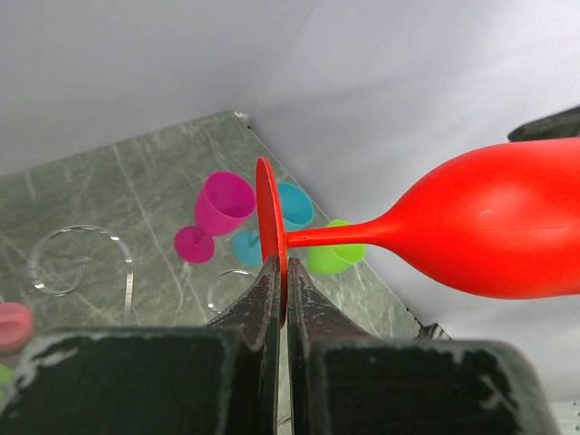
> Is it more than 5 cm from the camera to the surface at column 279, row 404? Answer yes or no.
yes
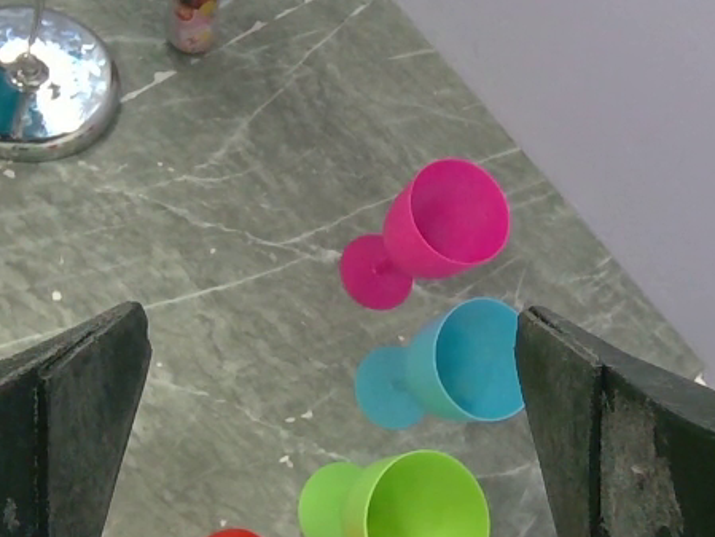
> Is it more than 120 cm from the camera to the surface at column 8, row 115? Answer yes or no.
no
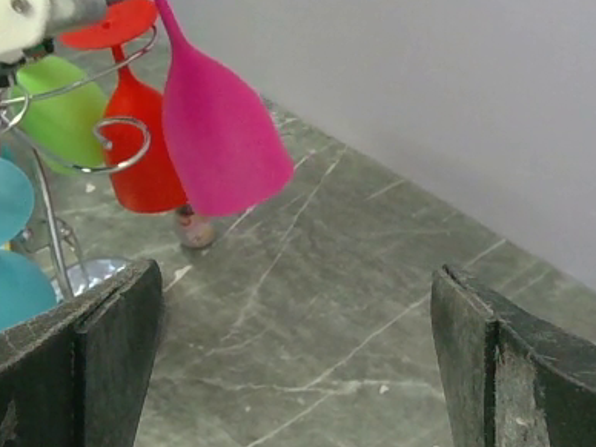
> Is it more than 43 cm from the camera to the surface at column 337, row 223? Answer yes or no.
yes
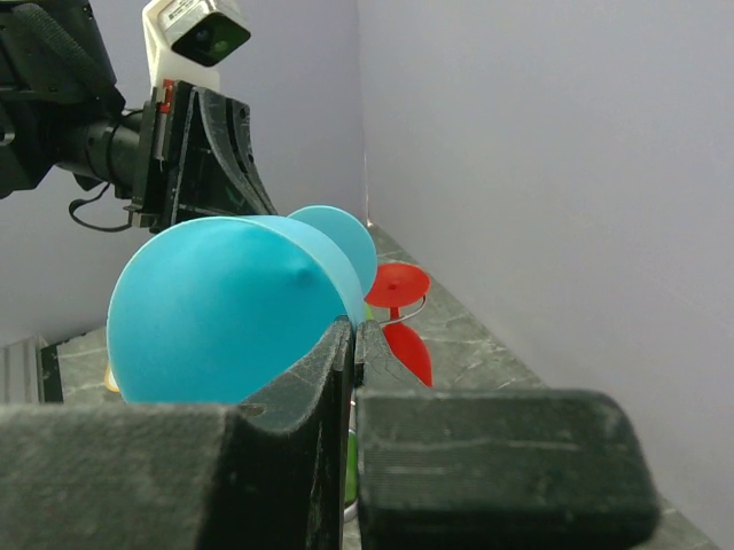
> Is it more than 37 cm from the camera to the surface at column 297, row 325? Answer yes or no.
no
